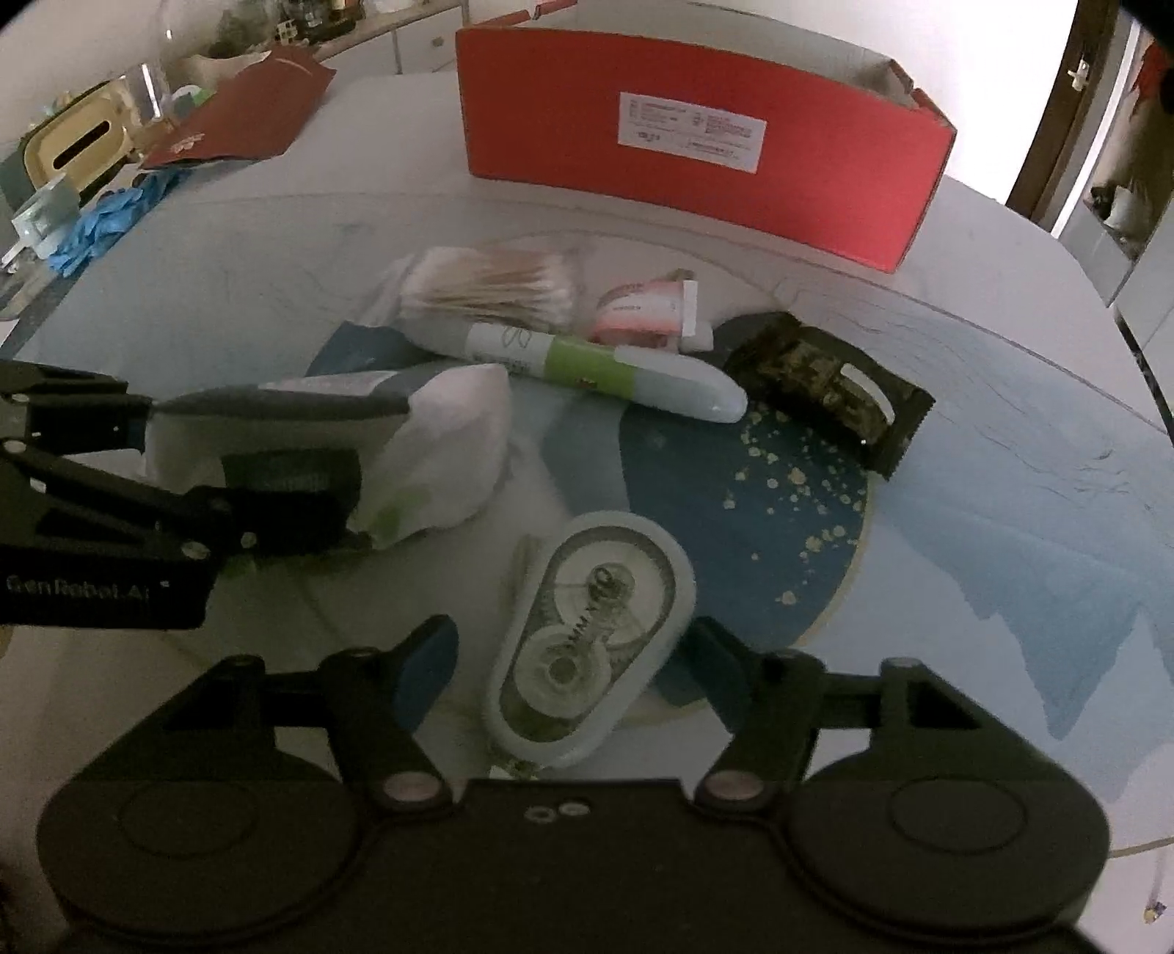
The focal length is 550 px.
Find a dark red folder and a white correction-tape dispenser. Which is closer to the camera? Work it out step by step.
Dark red folder: at (243, 110), depth ≈ 37.0 cm
White correction-tape dispenser: at (587, 638), depth ≈ 13.8 cm
Comparison: 13.8 < 37.0
Closer to the camera: white correction-tape dispenser
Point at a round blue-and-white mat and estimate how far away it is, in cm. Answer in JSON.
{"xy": [734, 500], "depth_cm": 19.0}
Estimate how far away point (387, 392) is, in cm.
11.9
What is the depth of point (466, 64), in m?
0.236
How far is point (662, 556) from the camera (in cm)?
14.6
